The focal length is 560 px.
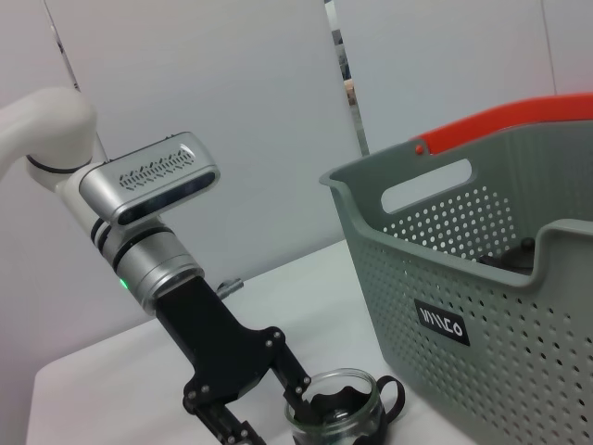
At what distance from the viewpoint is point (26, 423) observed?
86.6cm

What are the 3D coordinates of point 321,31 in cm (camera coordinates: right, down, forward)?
(3.1, -30.8, 90.0)

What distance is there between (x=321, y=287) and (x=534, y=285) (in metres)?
0.51

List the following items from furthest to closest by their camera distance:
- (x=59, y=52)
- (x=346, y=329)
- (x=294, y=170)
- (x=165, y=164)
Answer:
(x=294, y=170)
(x=59, y=52)
(x=346, y=329)
(x=165, y=164)

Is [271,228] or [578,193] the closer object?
[578,193]

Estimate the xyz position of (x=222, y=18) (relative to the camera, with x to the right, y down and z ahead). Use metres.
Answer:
(-0.119, -0.310, 0.849)

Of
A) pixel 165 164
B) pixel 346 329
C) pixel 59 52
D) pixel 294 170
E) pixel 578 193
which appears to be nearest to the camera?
pixel 165 164

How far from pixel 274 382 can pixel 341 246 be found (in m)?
0.37

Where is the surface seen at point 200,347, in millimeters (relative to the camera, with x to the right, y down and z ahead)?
(-80, 97, 445)

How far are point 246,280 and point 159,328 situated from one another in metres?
0.16

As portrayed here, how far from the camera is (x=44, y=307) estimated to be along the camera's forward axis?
84.6 cm

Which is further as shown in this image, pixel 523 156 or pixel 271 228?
pixel 271 228

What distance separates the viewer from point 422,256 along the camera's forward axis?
14.37 inches

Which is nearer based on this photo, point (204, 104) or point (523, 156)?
point (523, 156)

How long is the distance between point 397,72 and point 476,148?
27.2cm

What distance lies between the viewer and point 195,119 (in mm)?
864

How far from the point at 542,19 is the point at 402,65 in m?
0.26

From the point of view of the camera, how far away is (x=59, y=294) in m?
0.85

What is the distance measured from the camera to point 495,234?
2.001 feet

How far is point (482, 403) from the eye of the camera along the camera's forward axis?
1.266 ft

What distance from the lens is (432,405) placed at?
1.541 ft

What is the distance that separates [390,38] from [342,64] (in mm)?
135

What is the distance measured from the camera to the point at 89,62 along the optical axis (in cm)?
80.6
